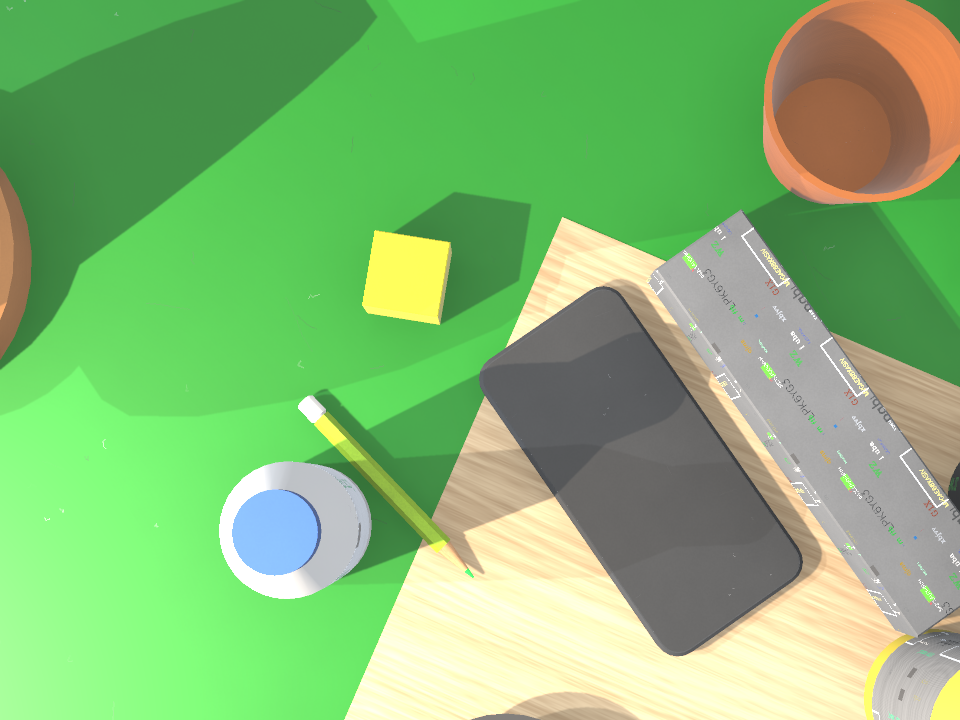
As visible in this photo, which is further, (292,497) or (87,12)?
(87,12)

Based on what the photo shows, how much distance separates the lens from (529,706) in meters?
0.698

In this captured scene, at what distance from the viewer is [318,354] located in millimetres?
710

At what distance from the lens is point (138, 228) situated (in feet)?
2.345

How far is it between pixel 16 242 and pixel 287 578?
19.6cm

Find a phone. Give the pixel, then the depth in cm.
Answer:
[640, 471], 69.7 cm

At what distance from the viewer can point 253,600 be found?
27.65 inches

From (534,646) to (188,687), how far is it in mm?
146

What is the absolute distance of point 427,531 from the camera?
696 millimetres

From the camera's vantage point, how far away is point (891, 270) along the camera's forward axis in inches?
28.05

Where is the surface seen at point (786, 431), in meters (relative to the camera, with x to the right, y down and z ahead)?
(0.123, 0.029, 0.670)

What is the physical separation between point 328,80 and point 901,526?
11.98 inches

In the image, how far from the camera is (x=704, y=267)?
67.5 cm

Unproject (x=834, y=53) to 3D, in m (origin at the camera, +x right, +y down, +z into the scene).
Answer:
(0.147, -0.127, 0.690)

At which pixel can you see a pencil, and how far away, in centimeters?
[381,481], 69.8 centimeters

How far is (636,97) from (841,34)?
93 millimetres

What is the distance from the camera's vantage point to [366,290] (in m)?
0.681

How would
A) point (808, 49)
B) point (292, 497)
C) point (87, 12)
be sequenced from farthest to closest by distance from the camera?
point (87, 12) → point (808, 49) → point (292, 497)

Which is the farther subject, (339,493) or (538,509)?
(538,509)
